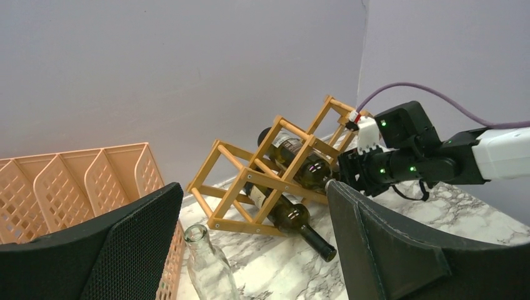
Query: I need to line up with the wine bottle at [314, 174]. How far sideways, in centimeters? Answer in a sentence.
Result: Taken left-right from the claw, the wine bottle at [314, 174] is located 10.3 cm to the right.
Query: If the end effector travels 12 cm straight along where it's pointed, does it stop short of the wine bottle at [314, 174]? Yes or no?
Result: Yes.
